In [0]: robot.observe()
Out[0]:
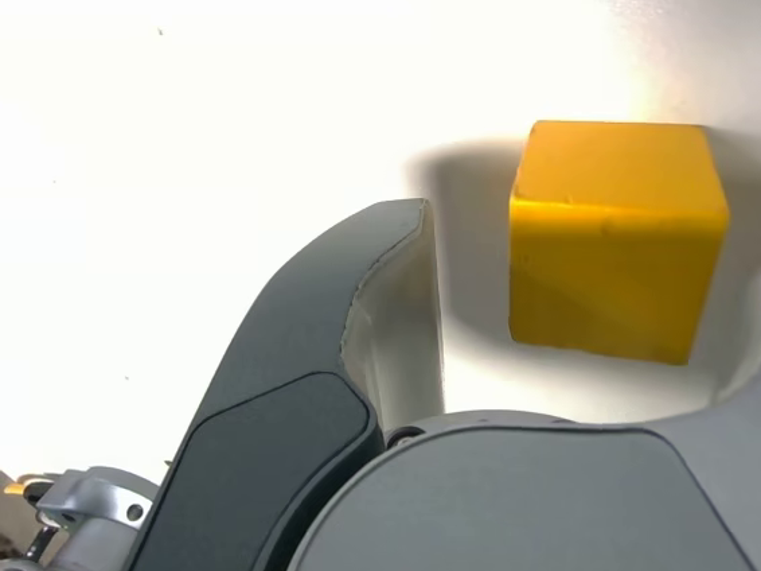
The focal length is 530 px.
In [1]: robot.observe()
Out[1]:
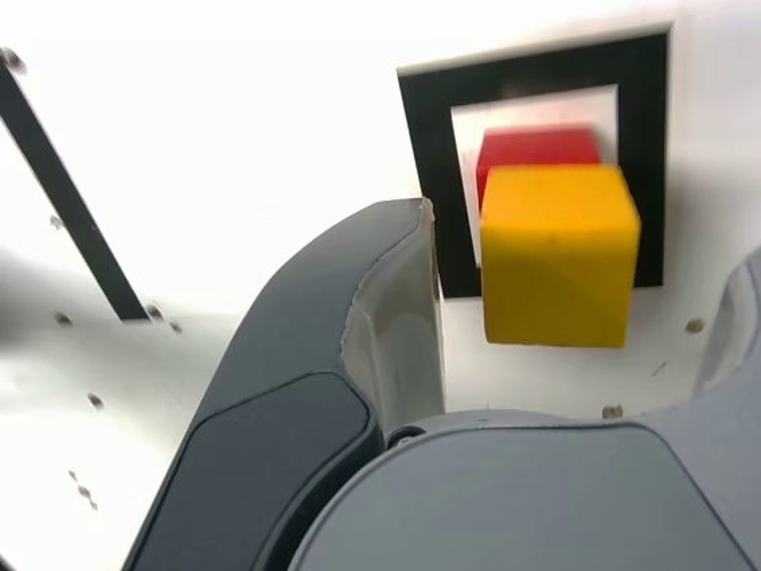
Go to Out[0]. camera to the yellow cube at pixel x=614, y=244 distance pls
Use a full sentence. Along the camera's viewing axis, the yellow cube at pixel x=614, y=244 is 10.0 cm out.
